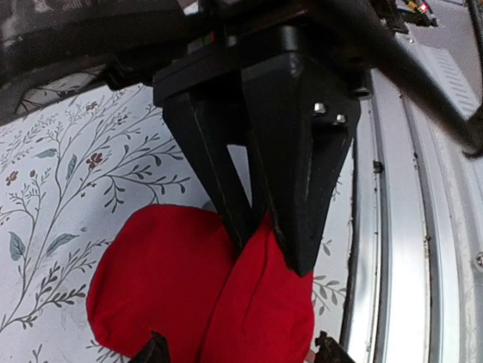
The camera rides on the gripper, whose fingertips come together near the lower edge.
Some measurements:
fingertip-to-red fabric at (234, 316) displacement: Left 0.2 cm, up 1.2 cm and forward 0.6 cm
